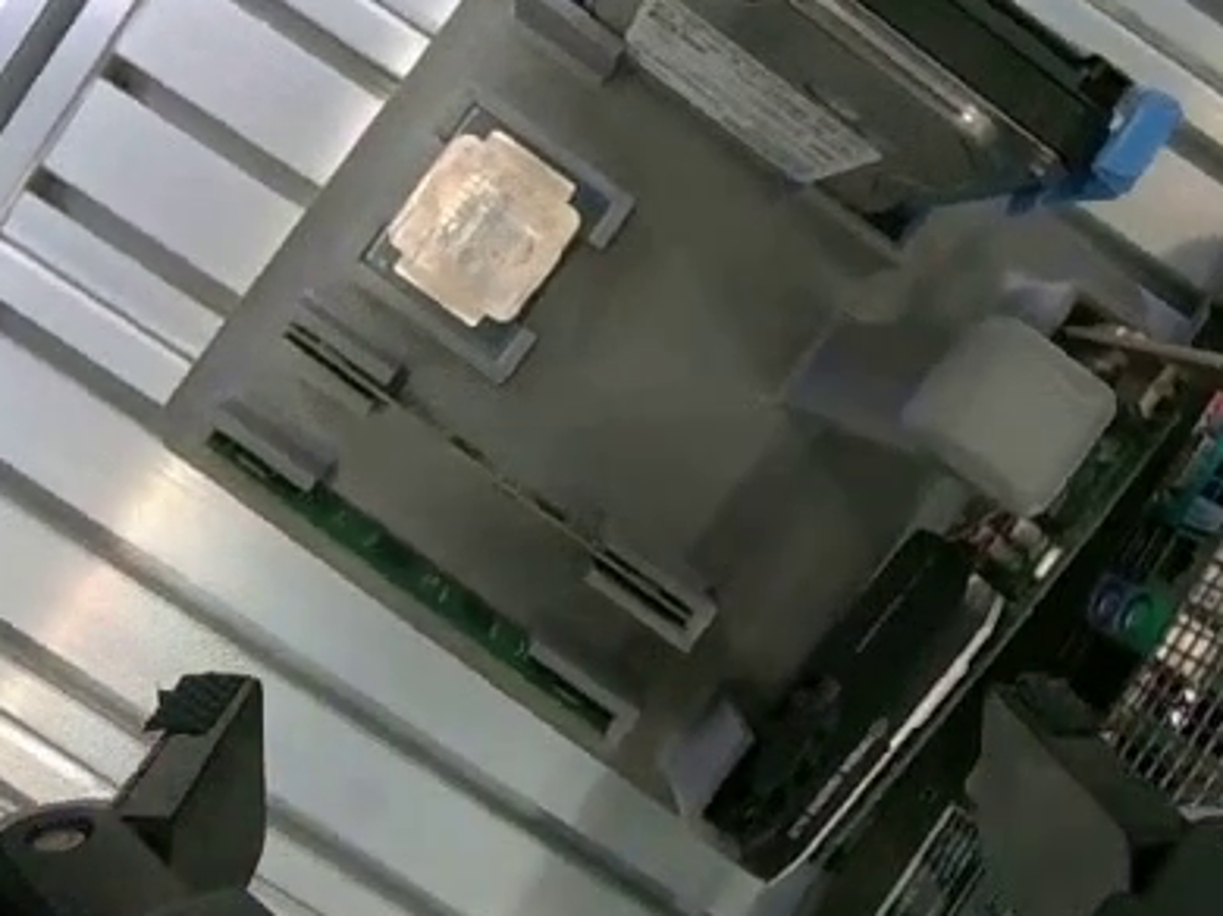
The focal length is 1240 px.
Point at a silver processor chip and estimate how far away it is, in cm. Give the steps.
Pixel: (487, 227)
Edges: (432, 300), (535, 158)
Size in the image = √((535 - 432)² + (300 - 158)²) = 175 px
Real size ≈ 4.9 cm
Distance from the camera = focal length · real size / size in the image = 1240 · 4.9 / 175 = 34.7 cm
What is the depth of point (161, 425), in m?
0.362
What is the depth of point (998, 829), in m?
0.139
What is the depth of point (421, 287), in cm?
34.6
